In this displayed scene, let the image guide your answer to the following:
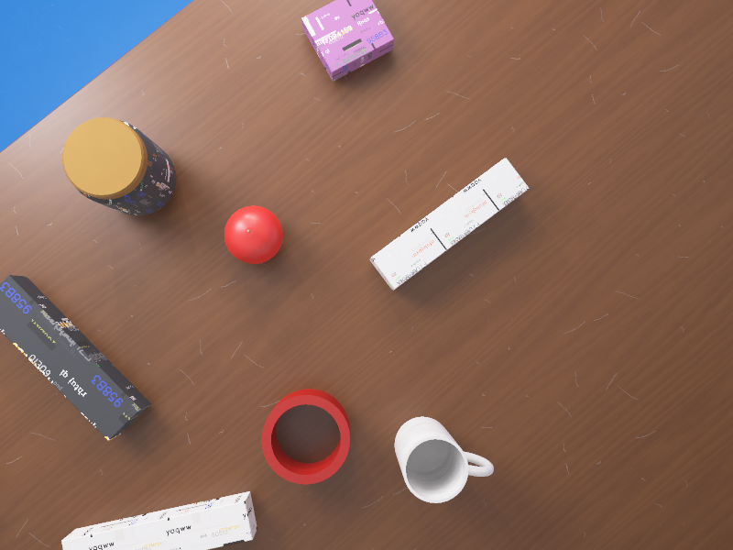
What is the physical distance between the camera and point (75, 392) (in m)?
0.67

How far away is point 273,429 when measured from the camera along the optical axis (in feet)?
2.21

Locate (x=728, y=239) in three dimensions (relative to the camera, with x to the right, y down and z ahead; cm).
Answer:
(44.1, -4.3, 73.7)

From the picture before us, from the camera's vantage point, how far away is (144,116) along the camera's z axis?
2.363ft

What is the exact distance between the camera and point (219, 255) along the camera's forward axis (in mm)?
715

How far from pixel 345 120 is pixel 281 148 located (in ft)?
0.28

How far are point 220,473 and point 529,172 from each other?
0.51m

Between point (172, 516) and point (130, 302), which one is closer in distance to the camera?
point (172, 516)

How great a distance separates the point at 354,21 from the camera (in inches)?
27.71

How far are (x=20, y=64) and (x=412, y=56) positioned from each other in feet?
4.14

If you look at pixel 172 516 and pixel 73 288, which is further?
pixel 73 288

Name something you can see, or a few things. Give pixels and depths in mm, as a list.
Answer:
- box [347, 35]: 703 mm

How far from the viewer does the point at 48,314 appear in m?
0.67

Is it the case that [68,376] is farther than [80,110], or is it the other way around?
[80,110]

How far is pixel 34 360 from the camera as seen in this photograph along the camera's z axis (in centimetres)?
66.5

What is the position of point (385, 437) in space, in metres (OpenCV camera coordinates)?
(0.022, 0.191, 0.711)

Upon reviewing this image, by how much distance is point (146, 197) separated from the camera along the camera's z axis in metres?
0.65

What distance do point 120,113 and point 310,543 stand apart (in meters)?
0.55
